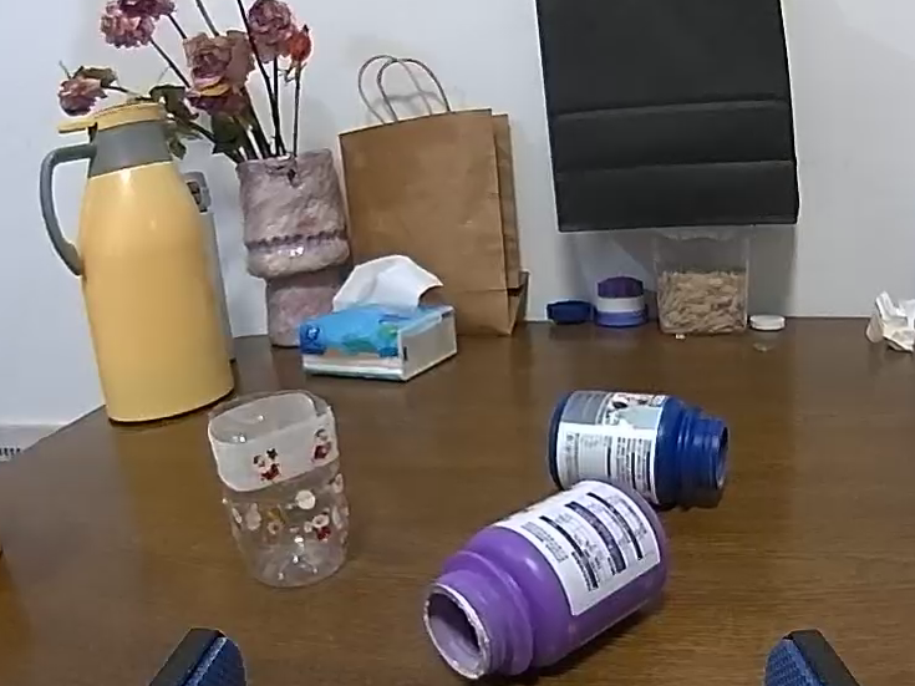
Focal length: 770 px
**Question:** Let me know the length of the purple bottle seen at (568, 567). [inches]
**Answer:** about 4.2 inches

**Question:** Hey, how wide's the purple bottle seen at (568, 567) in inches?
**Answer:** about 2.3 inches

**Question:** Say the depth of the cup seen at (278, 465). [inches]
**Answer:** about 14.2 inches

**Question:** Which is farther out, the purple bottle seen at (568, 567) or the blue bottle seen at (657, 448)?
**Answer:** the blue bottle

